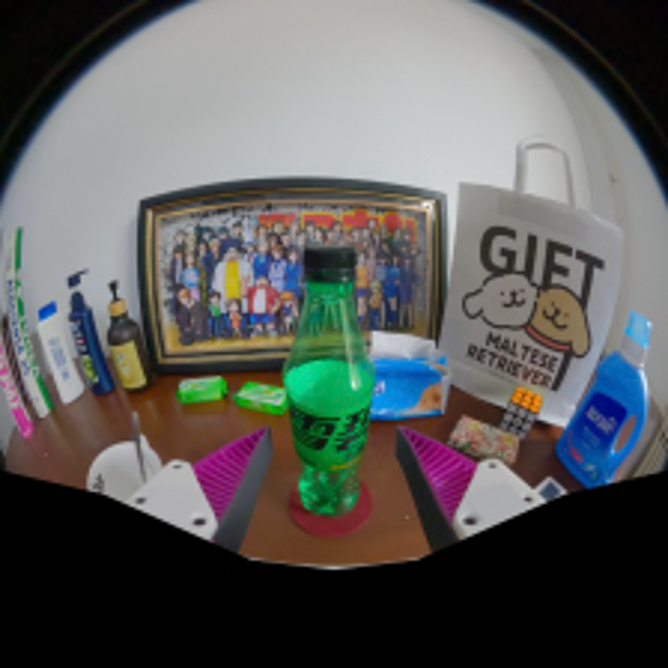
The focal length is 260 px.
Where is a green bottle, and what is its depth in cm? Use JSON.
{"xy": [329, 371], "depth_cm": 14.7}
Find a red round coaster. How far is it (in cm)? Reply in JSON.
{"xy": [317, 526], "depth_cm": 20.8}
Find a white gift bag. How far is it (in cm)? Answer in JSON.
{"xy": [532, 290], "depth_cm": 30.2}
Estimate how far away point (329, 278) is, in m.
0.138
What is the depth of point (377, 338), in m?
0.349
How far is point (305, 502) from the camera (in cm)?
21.8
